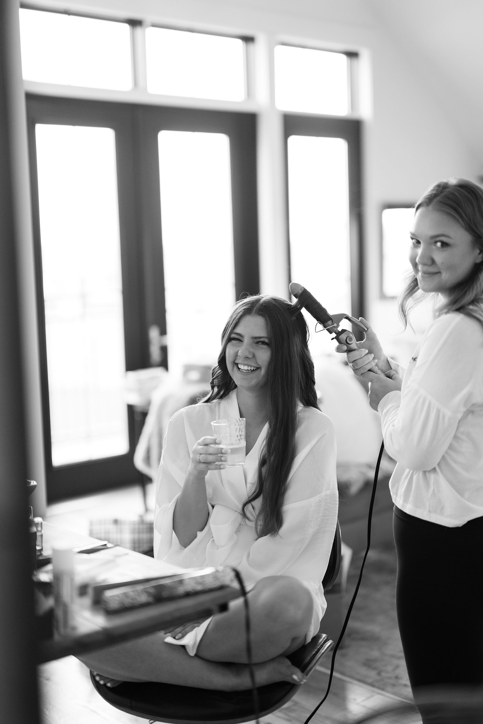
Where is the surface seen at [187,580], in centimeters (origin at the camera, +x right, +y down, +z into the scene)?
(-9, 36, 125)

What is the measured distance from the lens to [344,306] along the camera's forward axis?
572 cm

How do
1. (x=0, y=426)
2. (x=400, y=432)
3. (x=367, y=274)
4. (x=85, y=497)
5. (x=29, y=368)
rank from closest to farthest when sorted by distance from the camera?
(x=0, y=426) → (x=400, y=432) → (x=29, y=368) → (x=85, y=497) → (x=367, y=274)

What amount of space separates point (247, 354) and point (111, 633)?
2.72 feet

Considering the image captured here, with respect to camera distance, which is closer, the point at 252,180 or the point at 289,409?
the point at 289,409

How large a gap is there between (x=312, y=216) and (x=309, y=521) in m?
4.00

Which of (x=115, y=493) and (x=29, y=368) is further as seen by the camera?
(x=115, y=493)

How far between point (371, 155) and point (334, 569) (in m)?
4.33

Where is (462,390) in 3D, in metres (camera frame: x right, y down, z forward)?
(0.42, 0.05, 1.44)

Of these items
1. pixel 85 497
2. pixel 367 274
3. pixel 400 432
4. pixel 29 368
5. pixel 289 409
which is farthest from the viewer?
pixel 367 274

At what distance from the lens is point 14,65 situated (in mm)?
3635

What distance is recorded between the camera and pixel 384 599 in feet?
9.74

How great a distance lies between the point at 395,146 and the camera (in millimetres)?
5586

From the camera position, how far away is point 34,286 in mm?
4188

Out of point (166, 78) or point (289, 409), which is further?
point (166, 78)

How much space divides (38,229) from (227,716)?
11.0ft

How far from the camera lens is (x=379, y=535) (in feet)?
10.9

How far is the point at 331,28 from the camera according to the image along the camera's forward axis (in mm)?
5141

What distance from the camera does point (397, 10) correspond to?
5238 millimetres

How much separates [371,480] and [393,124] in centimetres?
328

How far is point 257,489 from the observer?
1739 millimetres

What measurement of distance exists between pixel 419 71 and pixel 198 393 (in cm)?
328

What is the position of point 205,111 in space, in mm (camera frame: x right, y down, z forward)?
(-230, -1592, 4875)
